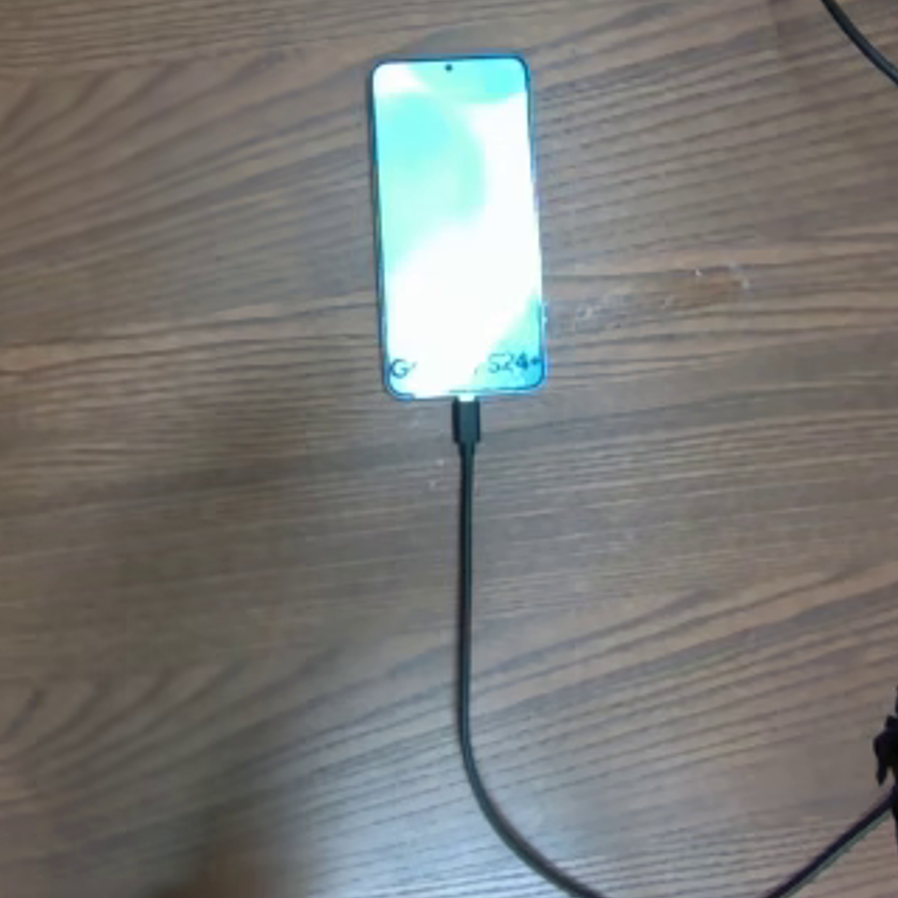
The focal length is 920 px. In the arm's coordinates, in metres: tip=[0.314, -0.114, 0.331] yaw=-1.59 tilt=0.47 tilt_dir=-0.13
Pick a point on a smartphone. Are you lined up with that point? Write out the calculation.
Smartphone: at (456, 195)
Going straight down, the gripper lands at: (353, 477)
Gap right in the picture ≈ 0.045 m
Gap up in the picture ≈ 0.133 m
Picture right, in the arm's axes = (cos(yaw), sin(yaw)) = (cos(-1.59), sin(-1.59)) = (-0.019, -1.000)
Picture up, in the arm's axes = (-sin(yaw), cos(yaw)) = (1.000, -0.019)
Move = gap right × picture right + gap up × picture up = 0.045 × (-0.019, -1.000) + 0.133 × (1.000, -0.019) = (0.132, -0.048) m
Target = tip + move = (0.314, -0.114) + (0.132, -0.048) = (0.446, -0.162) m
Distance to move = √(0.132² + (-0.048)²) = 0.140 m
Lined up (within 0.02 m)? 0.140 ≥ 0.02, so no
